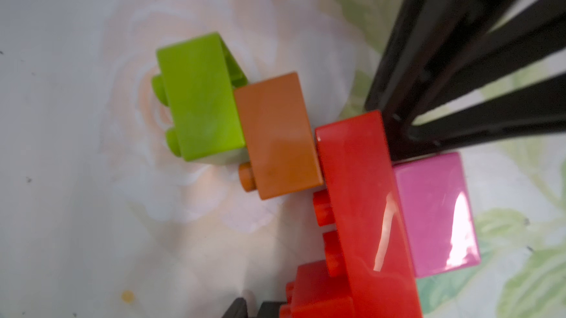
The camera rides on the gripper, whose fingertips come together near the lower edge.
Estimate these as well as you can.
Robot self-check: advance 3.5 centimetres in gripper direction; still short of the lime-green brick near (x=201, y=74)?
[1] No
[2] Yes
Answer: 1
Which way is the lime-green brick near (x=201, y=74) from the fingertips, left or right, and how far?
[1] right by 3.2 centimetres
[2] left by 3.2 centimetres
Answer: 2
